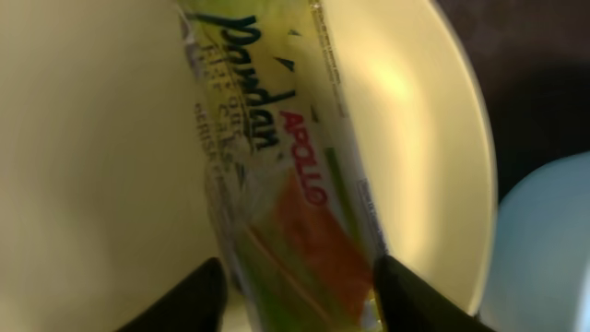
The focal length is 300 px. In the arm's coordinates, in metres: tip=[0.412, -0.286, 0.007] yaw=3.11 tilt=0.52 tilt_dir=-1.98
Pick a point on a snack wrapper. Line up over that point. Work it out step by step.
Snack wrapper: pixel (293, 216)
Going straight down, the gripper lands at: (294, 272)
Gap right in the image ≈ -0.002 m
Gap up in the image ≈ 0.018 m
Image right, in the arm's axes = (cos(yaw), sin(yaw)) = (cos(3.11), sin(3.11)) = (-1.000, 0.032)
Image up, in the arm's axes = (-sin(yaw), cos(yaw)) = (-0.032, -1.000)
Move = gap right × image right + gap up × image up = -0.002 × (-1.000, 0.032) + 0.018 × (-0.032, -1.000) = (0.001, -0.018) m
Goal = tip + move = (0.412, -0.286) + (0.001, -0.018) = (0.413, -0.304) m
Distance to move = √(0.001² + (-0.018)²) = 0.018 m
Lined up before moving (within 0.02 m)? 0.018 < 0.02, so yes
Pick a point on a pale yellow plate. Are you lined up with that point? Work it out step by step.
Pale yellow plate: pixel (107, 234)
Going straight down, the gripper lands at: (294, 272)
Gap right in the image ≈ -0.058 m
Gap up in the image ≈ 0.011 m
Image right, in the arm's axes = (cos(yaw), sin(yaw)) = (cos(3.11), sin(3.11)) = (-1.000, 0.032)
Image up, in the arm's axes = (-sin(yaw), cos(yaw)) = (-0.032, -1.000)
Move = gap right × image right + gap up × image up = -0.058 × (-1.000, 0.032) + 0.011 × (-0.032, -1.000) = (0.058, -0.013) m
Goal = tip + move = (0.412, -0.286) + (0.058, -0.013) = (0.470, -0.299) m
Distance to move = √(0.058² + (-0.013)²) = 0.059 m
Lined up (within 0.02 m)? 0.059 ≥ 0.02, so no
